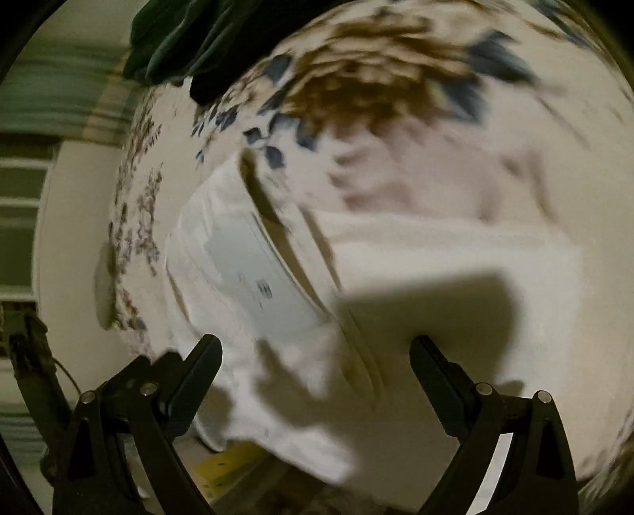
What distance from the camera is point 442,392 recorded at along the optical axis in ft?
0.236

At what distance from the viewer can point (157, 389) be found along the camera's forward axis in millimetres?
61

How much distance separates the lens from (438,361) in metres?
0.083

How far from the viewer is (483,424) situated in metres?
0.045
